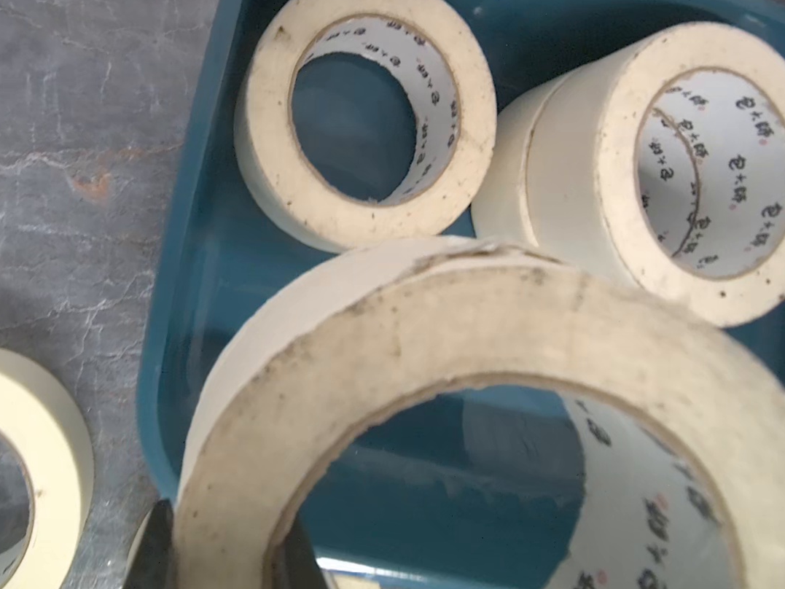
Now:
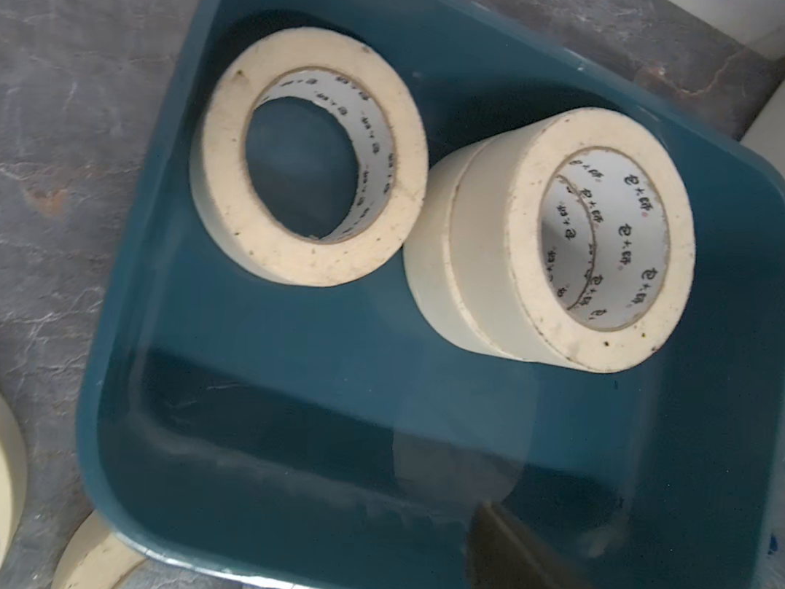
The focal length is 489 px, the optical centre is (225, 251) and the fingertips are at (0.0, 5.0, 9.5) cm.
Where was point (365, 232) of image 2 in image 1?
[428, 191]
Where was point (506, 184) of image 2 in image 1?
[594, 121]
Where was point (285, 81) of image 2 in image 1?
[330, 34]
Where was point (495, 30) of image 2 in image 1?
out of view
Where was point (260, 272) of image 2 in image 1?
[316, 243]
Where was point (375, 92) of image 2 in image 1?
[432, 35]
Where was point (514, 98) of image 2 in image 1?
[595, 23]
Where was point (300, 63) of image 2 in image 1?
[346, 11]
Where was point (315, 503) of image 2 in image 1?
[388, 481]
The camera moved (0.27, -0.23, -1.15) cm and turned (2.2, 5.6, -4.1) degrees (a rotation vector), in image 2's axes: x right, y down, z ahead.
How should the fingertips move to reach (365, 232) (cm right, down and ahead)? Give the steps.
Same point in image 1: (428, 191)
Lens distortion: small, but non-square pixels can throw off triangulation
Estimated depth ~ 23.6 cm
Right of the camera = (x - centre x) * depth / focal length = (365 - 225) * 23.6 / 489 = 6.8 cm
Down from the camera = (y - centre y) * depth / focal length = (232 - 251) * 23.6 / 489 = -0.9 cm
Offset = (right, down, depth) - fingertips = (6.8, -0.9, 23.6) - (0.0, 5.0, 9.5) = (6.8, -5.9, 14.1) cm
Is that point where the fingertips would close? no
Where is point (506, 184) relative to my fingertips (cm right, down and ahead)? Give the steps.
Same point in image 1: (594, 121)
Lens distortion: small
Corrected for the turn = (594, 121) rotated by (-2.2, -5.6, 4.1) degrees = (528, 172)
Parallax in x = 528 - 506 = 22 px
Pixels from centre = 528 - 225 = 303 px
Depth = (focal length * move right - pixels from centre * move ahead) / parallax = (489 * 0.27 - 303 * (-1.15)) / 22 = (132.03 - (-348.45)) / 22 = 480.48 / 22 = 21.8 cm
Right of the camera ~ 12.5 cm
Down from the camera ~ -2.8 cm
Offset = (right, down, depth) - fingertips = (12.5, -2.8, 21.8) - (0.0, 5.0, 9.5) = (12.5, -7.8, 12.3) cm
Is that point where the fingertips would close? no
